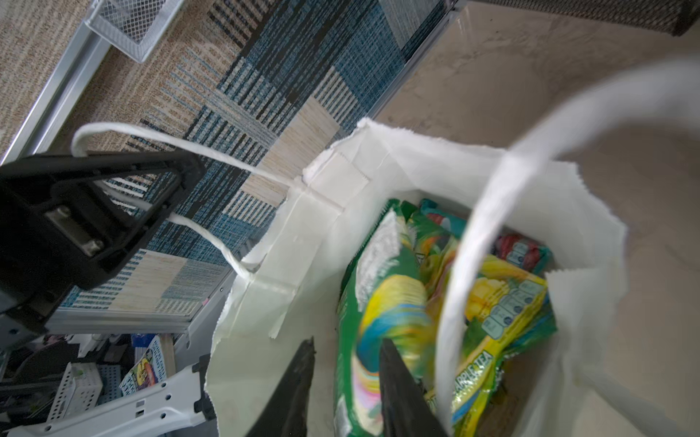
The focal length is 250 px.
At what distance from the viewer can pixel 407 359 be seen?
0.102 m

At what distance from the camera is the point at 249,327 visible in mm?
196

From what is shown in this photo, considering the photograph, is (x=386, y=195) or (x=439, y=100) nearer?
(x=386, y=195)

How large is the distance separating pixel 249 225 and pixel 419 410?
63.2 centimetres

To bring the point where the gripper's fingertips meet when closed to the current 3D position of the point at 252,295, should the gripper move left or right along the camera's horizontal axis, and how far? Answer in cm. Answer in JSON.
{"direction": "left", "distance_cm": 7.1}

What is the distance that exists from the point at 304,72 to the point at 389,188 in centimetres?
38.5

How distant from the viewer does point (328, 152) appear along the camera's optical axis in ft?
0.571

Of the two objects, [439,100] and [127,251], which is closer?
[127,251]

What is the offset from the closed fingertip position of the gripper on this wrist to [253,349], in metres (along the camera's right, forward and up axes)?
(-0.074, 0.104, -0.050)

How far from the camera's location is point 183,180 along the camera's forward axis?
15.2cm

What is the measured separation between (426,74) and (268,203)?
17.64 inches

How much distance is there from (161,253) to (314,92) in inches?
18.66

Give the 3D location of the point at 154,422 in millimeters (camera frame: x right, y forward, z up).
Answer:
(-238, 304, -240)

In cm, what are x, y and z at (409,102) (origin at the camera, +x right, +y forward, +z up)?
(12.5, 49.0, 21.2)

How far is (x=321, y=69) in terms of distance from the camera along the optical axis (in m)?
0.502

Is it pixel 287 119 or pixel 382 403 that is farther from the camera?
pixel 287 119

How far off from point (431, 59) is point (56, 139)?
0.638 meters

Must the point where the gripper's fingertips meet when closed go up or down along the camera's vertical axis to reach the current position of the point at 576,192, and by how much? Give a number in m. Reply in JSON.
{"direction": "up", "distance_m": 0.060}

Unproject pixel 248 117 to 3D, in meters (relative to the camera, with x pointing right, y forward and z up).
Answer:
(-0.192, 0.484, 0.180)

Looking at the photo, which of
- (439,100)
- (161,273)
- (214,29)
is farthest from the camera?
(161,273)

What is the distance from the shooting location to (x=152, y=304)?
61.3 centimetres

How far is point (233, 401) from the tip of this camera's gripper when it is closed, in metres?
0.130

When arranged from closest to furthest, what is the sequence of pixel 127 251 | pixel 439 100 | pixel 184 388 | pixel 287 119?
1. pixel 127 251
2. pixel 184 388
3. pixel 439 100
4. pixel 287 119

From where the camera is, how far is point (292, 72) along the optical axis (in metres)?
0.478

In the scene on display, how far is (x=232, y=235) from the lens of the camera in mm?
626

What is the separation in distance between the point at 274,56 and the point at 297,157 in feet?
0.658

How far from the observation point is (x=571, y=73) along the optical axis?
0.341 meters
